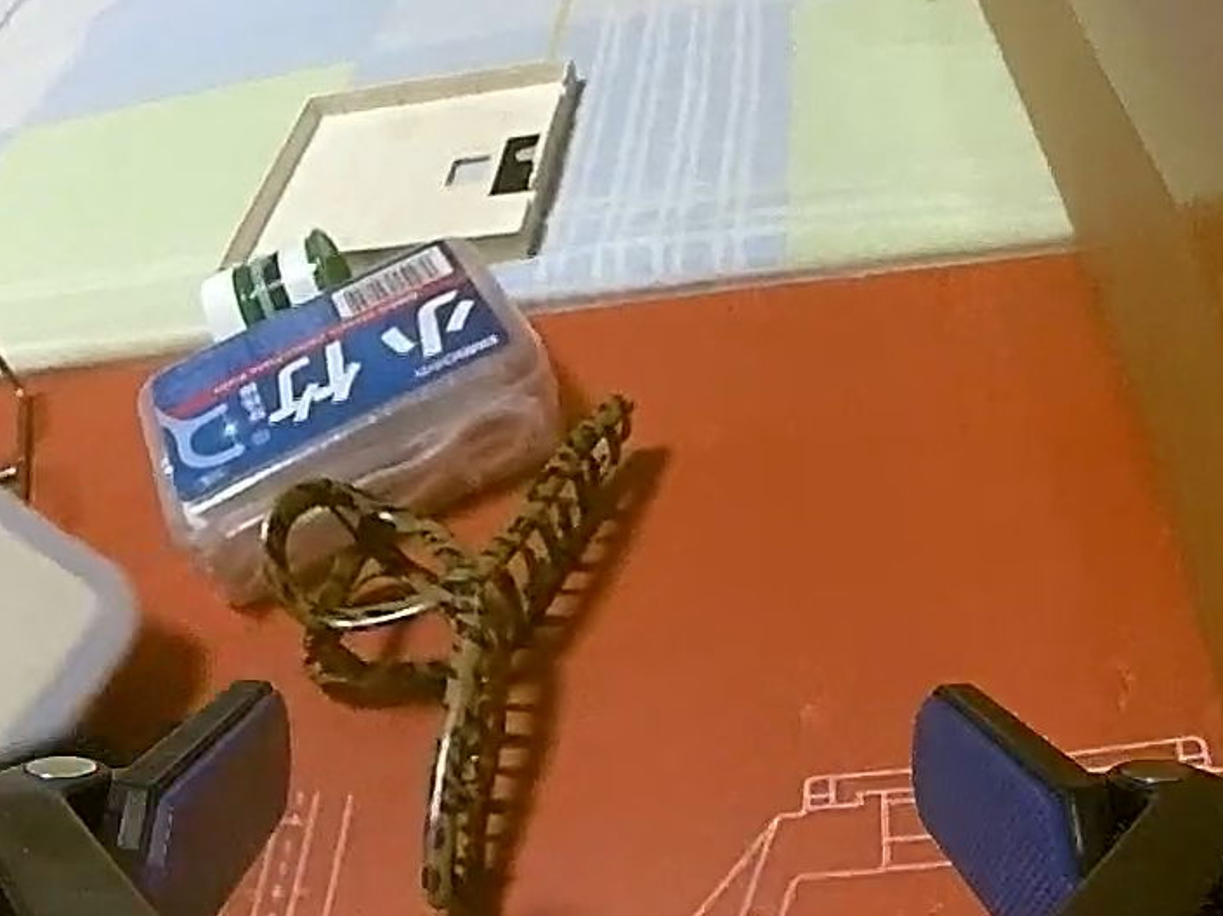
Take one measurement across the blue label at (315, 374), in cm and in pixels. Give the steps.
Physical size ≈ 7.7 cm
Opposite edges: (156, 452), (481, 293)
Size in the image = √((481 − 156)² + (452 − 293)²) = 362 px
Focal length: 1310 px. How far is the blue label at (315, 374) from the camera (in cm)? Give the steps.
Distance = focal length × physical size / size in the image = 1310 × 7.7 / 362 = 27.9 cm
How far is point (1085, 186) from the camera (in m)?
0.259
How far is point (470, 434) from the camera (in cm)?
26.3
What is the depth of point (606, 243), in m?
0.320
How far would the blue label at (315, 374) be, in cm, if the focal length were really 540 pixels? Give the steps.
Distance = focal length × physical size / size in the image = 540 × 7.7 / 362 = 11.5 cm
